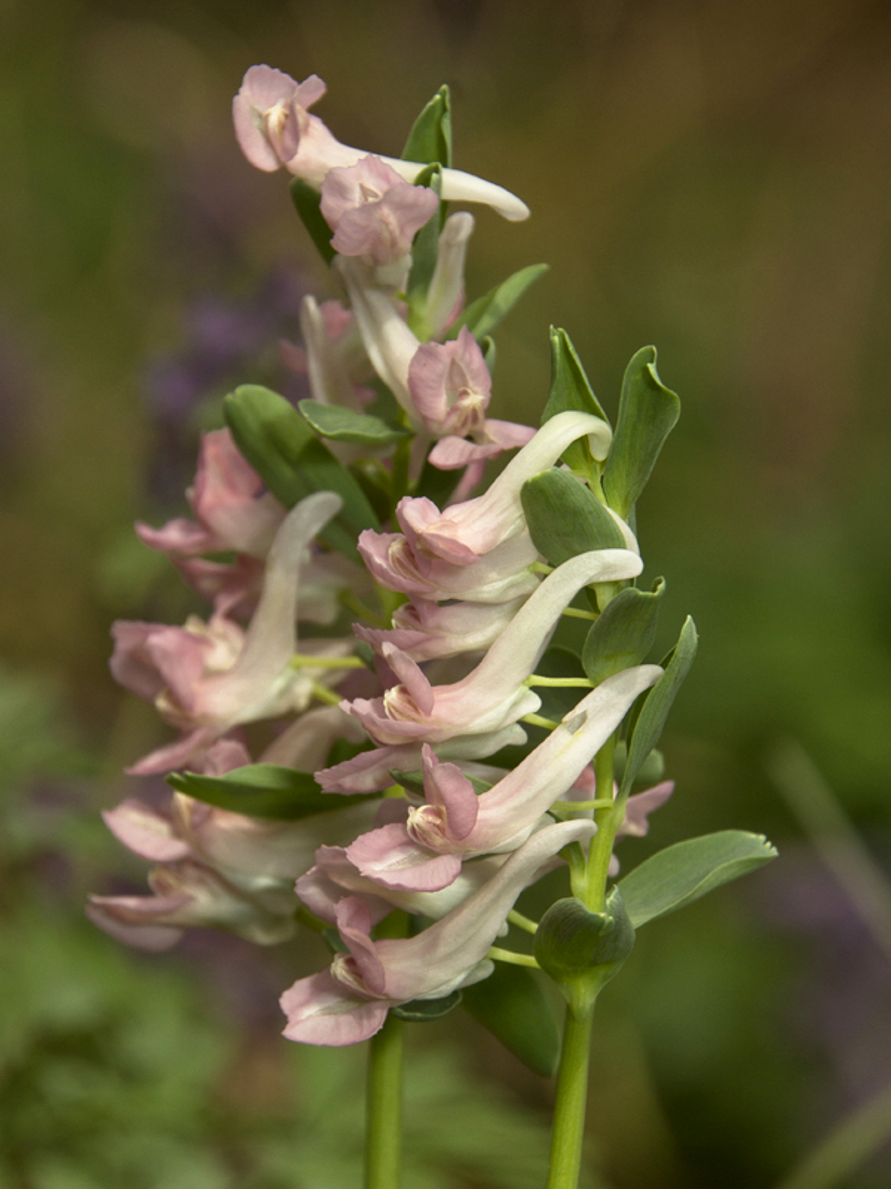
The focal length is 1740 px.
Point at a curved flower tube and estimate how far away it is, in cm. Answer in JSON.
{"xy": [495, 807], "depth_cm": 10.9}
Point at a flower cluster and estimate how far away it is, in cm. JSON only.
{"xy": [416, 601], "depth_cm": 11.1}
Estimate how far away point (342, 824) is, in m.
0.123
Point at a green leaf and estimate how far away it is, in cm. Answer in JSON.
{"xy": [263, 792], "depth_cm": 11.9}
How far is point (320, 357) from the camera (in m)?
0.127
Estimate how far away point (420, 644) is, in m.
0.110
